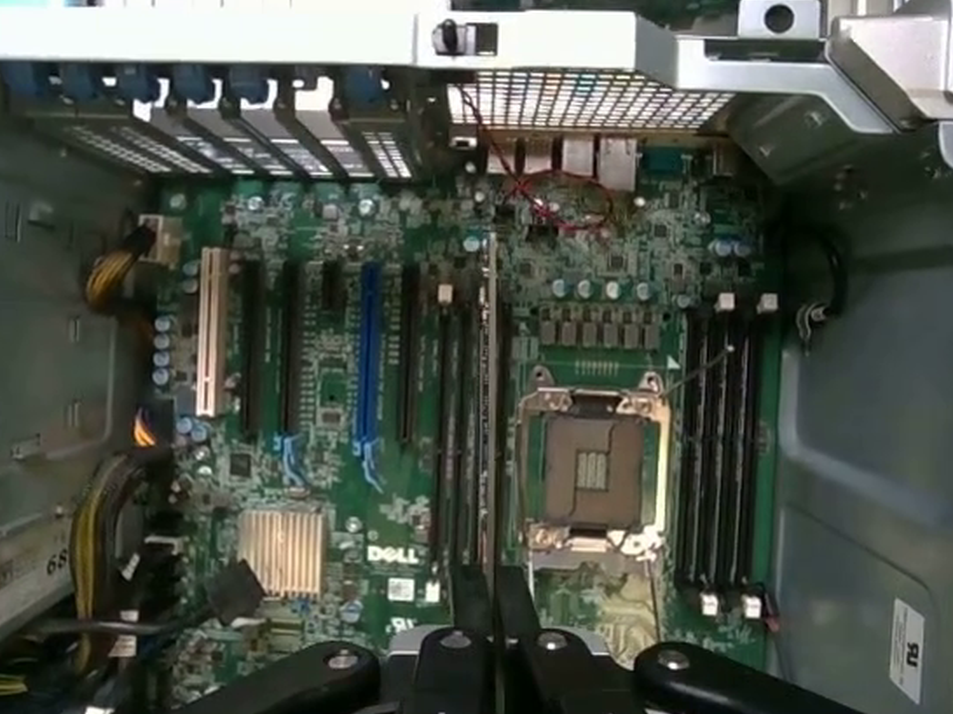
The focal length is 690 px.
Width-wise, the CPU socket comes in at 7.6 cm.
